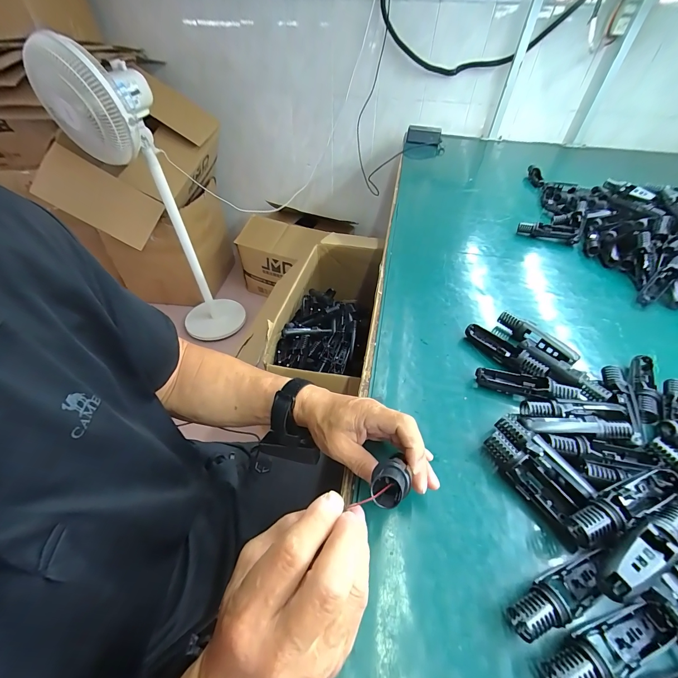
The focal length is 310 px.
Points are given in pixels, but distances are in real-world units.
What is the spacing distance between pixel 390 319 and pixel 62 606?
18.79 inches

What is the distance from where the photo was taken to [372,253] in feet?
3.103

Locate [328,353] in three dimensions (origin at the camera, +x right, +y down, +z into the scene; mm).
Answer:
(-26, 35, 749)

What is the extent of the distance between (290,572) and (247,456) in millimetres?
411

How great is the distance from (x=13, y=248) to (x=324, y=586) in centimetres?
27.2

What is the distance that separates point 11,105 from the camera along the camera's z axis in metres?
1.074

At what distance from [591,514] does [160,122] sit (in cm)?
171.1

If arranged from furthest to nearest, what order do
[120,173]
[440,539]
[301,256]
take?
[301,256] → [120,173] → [440,539]

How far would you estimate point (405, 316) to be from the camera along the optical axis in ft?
1.795

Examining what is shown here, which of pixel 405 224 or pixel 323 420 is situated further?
pixel 405 224

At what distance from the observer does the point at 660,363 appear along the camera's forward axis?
484 millimetres

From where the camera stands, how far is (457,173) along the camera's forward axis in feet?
4.195

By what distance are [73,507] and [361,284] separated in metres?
0.875

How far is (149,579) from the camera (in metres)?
0.281

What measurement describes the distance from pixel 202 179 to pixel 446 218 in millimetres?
1164

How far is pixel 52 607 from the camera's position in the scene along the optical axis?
19.2 cm

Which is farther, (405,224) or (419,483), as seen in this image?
(405,224)

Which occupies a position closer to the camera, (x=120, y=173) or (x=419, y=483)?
(x=419, y=483)

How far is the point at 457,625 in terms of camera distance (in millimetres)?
263

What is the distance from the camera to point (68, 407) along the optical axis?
0.214 m

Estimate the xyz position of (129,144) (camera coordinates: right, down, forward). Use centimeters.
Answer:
(-60.5, -56.0, 90.3)

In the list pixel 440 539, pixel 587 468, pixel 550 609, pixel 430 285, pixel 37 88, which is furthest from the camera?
pixel 37 88

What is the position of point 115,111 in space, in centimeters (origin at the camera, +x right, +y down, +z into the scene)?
(-59.7, -60.7, 83.8)
